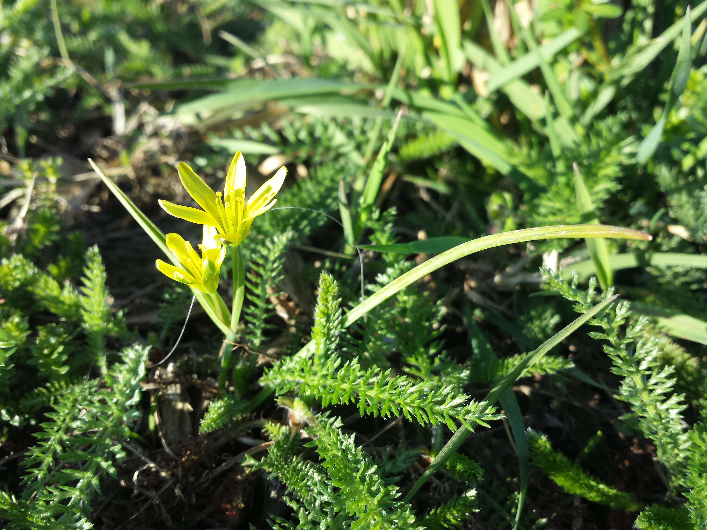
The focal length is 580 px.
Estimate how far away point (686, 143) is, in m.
0.18
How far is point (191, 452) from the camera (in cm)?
14.6
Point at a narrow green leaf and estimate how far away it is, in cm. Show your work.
Pixel: (461, 253)
Opposite edges: (252, 405), (645, 233)
Size in the image = sqrt((645 - 252)^2 + (405 - 233)^2) = 429 px
Actual size: about 9.1 cm
Depth = focal length * actual size / size in the image = 580 * 9.1 / 429 = 12.3 cm
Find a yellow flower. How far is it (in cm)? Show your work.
Pixel: (231, 203)
Opposite edges: (162, 206), (273, 196)
Size in the image = sqrt((273 - 162)^2 + (206 - 196)^2) = 111 px
Actual size: about 2.4 cm
Depth = focal length * actual size / size in the image = 580 * 2.4 / 111 = 12.5 cm
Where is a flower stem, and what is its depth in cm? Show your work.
Pixel: (234, 316)
Opposite edges: (221, 391), (240, 246)
Size in the image = sqrt((240 - 221)^2 + (391 - 246)^2) = 146 px
Actual size: about 3.3 cm
Depth = focal length * actual size / size in the image = 580 * 3.3 / 146 = 13.1 cm
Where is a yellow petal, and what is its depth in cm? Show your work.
Pixel: (199, 190)
Opposite edges: (179, 162), (219, 218)
Size in the image = sqrt((219 - 179)^2 + (218 - 162)^2) = 69 px
Actual size: about 1.4 cm
Depth = focal length * actual size / size in the image = 580 * 1.4 / 69 = 11.8 cm
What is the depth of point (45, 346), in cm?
15.1
